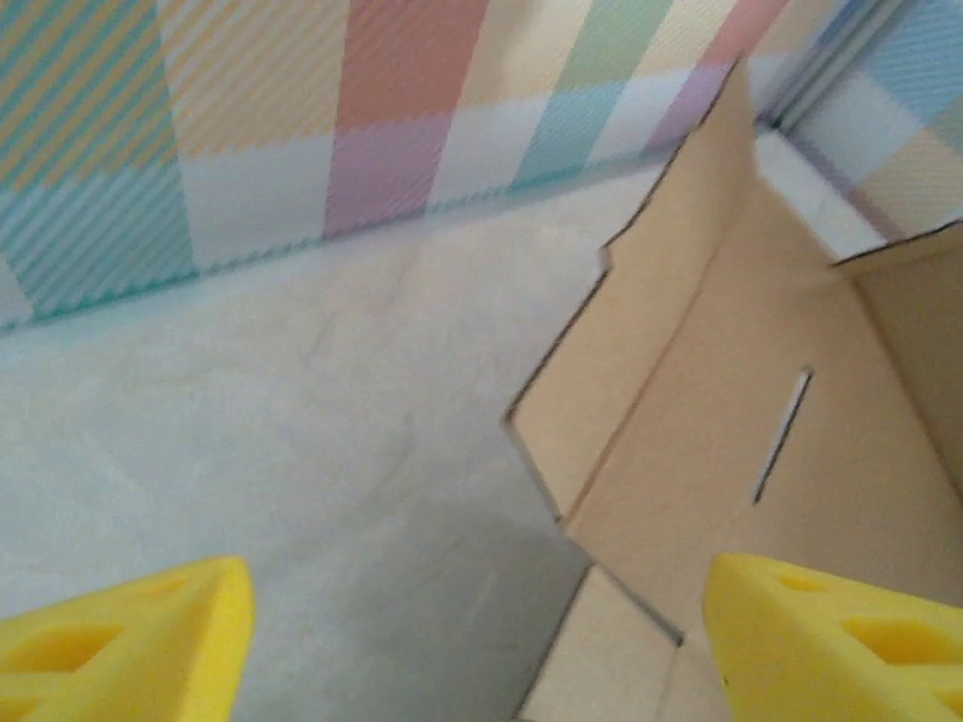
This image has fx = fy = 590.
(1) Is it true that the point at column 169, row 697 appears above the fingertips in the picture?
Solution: no
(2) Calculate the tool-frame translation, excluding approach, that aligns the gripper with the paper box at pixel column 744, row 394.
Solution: 91 millimetres to the right / 24 millimetres down
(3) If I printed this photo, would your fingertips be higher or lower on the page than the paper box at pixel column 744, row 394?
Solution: lower
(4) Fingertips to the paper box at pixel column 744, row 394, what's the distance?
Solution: about 141 millimetres
